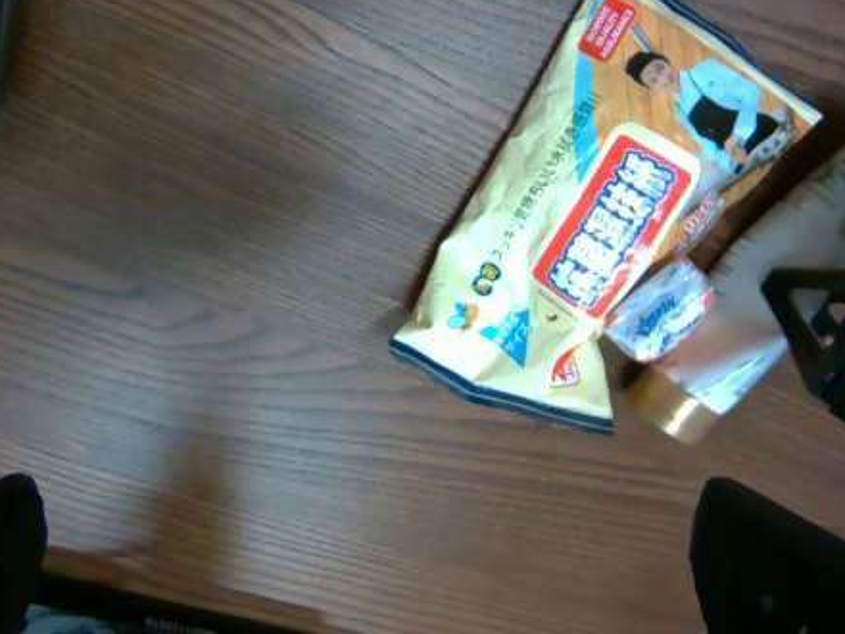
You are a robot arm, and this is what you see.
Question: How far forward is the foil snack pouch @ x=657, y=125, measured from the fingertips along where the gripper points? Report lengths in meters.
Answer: Still 0.256 meters.

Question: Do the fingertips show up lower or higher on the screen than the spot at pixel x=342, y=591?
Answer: The fingertips are higher in the picture.

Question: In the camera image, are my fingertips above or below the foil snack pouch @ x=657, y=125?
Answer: In the camera image, the fingertips are below the foil snack pouch @ x=657, y=125.

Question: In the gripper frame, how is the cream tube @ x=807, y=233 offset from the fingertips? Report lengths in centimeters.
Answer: It's 24.6 centimeters right, 5.0 centimeters down and 25.0 centimeters forward in the gripper's frame.

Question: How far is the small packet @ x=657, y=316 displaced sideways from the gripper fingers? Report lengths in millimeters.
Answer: Just about 163 millimeters right.

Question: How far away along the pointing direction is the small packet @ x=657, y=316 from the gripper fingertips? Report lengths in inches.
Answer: About 9.1 inches, forward only.

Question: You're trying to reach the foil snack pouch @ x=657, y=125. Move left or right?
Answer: Hmm, right.

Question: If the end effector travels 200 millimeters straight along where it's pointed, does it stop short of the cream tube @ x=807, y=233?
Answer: Yep.

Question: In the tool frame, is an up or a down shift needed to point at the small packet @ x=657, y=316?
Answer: Go down.

